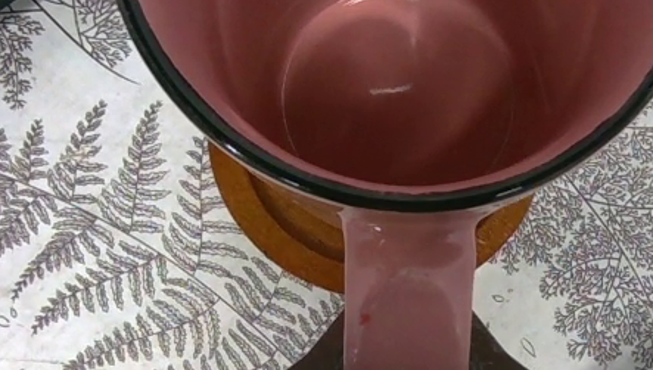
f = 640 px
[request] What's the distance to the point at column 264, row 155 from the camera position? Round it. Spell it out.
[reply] nine centimetres
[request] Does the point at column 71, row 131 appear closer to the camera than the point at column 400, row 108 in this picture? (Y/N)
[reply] N
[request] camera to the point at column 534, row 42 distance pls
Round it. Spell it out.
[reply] thirteen centimetres
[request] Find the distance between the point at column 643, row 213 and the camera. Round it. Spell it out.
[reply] twenty-one centimetres
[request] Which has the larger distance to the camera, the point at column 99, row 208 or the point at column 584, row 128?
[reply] the point at column 99, row 208
